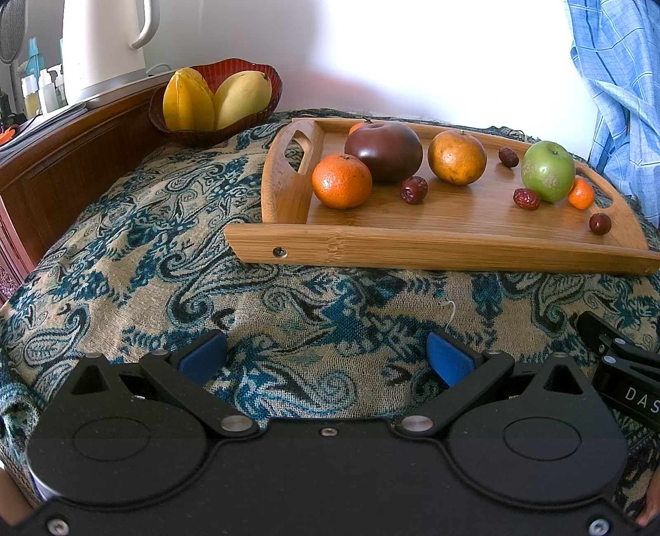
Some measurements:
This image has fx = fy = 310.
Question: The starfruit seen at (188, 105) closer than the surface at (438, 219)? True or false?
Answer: false

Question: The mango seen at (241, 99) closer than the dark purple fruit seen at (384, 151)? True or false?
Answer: false

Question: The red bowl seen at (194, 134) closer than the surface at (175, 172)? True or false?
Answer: false

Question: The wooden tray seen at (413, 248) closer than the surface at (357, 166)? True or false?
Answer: true

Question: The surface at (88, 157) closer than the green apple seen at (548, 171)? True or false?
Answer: false

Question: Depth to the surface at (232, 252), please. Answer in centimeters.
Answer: 19

